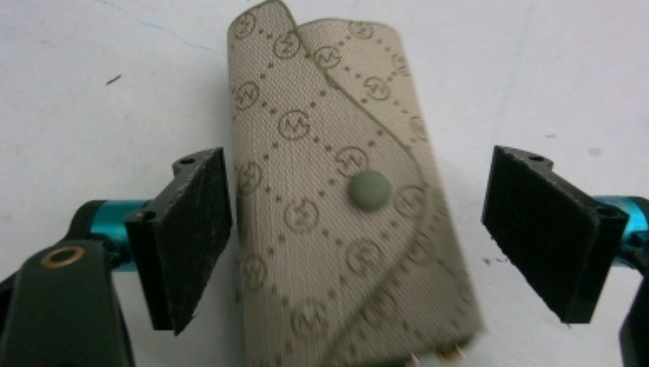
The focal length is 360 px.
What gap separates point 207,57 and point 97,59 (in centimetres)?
3.6

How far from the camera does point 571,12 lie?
160 millimetres

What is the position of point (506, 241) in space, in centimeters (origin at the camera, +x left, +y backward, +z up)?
(-4.7, -9.2, -1.5)

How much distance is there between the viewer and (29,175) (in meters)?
0.11

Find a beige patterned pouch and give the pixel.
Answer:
(342,207)

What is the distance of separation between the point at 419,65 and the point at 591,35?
84mm

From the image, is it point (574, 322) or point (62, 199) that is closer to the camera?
point (574, 322)

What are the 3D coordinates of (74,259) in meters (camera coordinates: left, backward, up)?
(0.040, -0.058, -0.012)

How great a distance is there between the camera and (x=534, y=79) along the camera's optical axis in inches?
5.63

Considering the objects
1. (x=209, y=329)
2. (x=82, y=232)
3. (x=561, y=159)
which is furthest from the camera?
(x=561, y=159)

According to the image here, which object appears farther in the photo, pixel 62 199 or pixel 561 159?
pixel 561 159

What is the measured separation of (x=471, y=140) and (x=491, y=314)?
0.193ft

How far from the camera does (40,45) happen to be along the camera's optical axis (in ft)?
0.40

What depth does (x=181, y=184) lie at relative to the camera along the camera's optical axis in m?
0.07

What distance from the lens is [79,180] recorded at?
108mm

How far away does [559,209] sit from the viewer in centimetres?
7.4

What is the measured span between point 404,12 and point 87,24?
0.388 ft

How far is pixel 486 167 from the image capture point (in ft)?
0.41
